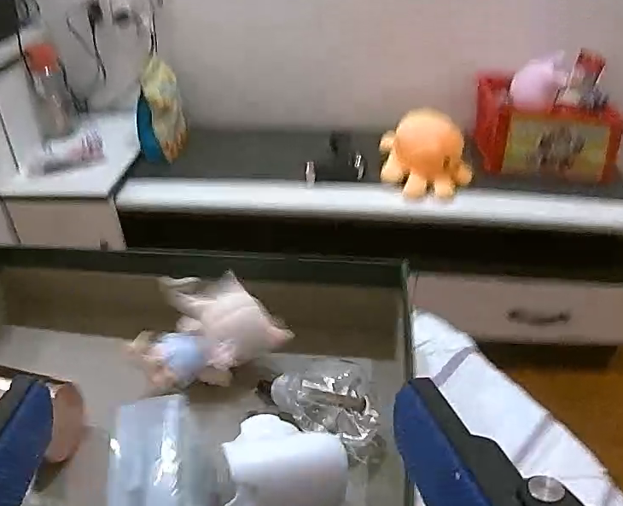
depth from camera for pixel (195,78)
1253 mm
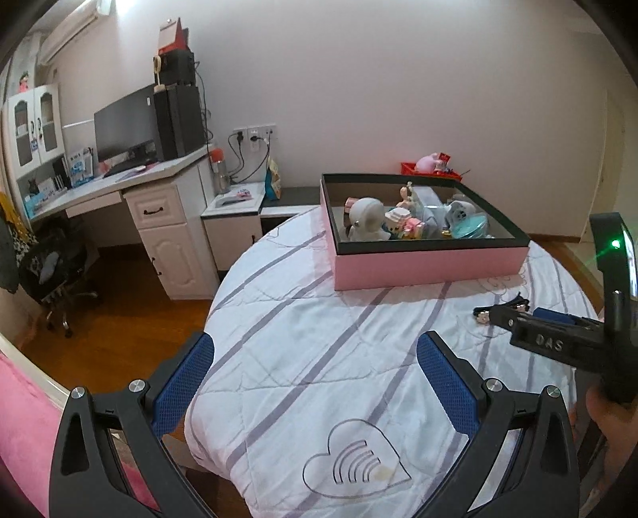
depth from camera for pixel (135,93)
850 mm
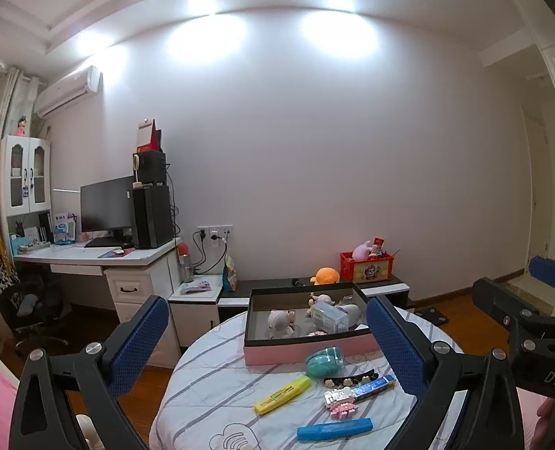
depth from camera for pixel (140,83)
1416 mm
